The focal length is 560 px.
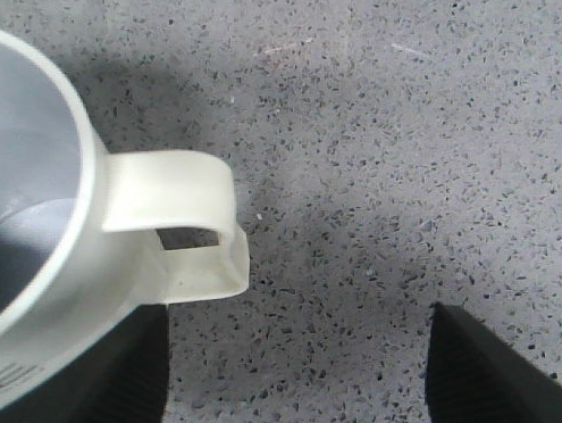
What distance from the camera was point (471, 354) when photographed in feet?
0.299

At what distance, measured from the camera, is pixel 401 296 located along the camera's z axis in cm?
20.2

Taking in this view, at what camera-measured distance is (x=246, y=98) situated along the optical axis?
0.234m

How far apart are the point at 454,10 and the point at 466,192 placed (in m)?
0.089

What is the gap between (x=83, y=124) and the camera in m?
0.118

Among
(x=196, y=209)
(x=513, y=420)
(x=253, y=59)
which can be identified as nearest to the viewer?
(x=513, y=420)

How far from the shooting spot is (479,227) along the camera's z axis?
8.31 inches

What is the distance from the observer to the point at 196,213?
124 mm

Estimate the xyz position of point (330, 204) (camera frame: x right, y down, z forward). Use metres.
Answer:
(0.019, -0.003, 0.216)

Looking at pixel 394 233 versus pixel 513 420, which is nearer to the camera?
pixel 513 420

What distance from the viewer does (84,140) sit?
0.116 m

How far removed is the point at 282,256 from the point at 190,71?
3.58 inches

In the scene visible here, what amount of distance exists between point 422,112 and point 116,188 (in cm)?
14.7

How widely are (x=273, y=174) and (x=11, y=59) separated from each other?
0.109m

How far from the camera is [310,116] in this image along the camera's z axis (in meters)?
0.230

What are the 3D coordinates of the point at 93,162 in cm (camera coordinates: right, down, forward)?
(-3.8, -1.0, 11.5)

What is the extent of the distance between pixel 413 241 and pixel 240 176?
7.2cm

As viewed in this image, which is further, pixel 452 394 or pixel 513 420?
pixel 452 394

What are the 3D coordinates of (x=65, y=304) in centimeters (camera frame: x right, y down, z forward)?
(-4.5, 1.9, 11.8)

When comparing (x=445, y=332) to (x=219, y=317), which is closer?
(x=445, y=332)

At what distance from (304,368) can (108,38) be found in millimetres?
162

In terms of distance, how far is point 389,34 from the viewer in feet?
0.804

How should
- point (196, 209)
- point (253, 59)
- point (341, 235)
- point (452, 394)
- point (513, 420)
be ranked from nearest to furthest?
point (513, 420) < point (452, 394) < point (196, 209) < point (341, 235) < point (253, 59)
